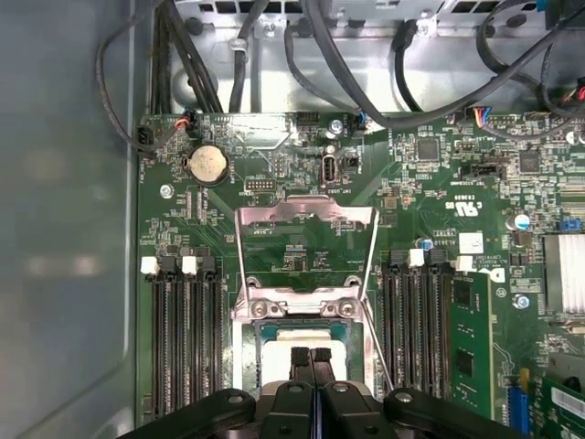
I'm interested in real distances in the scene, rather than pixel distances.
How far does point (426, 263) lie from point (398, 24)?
5.65 inches

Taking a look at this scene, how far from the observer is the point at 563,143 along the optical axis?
0.671 feet

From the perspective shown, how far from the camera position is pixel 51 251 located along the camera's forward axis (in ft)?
0.426

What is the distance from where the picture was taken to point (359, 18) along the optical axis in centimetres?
13.4

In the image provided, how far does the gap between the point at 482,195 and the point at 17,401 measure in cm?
22.5

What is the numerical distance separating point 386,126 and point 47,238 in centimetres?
16.0

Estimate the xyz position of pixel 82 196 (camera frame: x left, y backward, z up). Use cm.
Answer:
(8.7, -15.1, 1.1)

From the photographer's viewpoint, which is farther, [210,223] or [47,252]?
[210,223]

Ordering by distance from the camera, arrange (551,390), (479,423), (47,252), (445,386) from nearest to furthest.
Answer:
(479,423)
(47,252)
(551,390)
(445,386)

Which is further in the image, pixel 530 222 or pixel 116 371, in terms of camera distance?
pixel 530 222

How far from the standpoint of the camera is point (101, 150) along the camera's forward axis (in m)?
0.167

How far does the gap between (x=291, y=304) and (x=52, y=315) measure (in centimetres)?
10.6

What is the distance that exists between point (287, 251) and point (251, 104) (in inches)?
3.62

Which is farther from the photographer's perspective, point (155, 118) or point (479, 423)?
point (155, 118)

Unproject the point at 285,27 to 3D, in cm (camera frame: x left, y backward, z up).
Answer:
(0.3, -21.9, 11.9)

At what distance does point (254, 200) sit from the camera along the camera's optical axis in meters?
0.200

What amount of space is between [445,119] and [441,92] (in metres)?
0.026

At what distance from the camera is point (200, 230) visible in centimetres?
19.9

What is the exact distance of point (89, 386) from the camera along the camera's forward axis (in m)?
0.153

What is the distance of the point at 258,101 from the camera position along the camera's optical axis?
0.720ft

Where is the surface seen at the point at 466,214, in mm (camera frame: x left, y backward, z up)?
(-98, -201, 5)

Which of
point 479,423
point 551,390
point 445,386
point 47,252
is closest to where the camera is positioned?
point 479,423

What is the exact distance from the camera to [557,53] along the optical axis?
208 millimetres
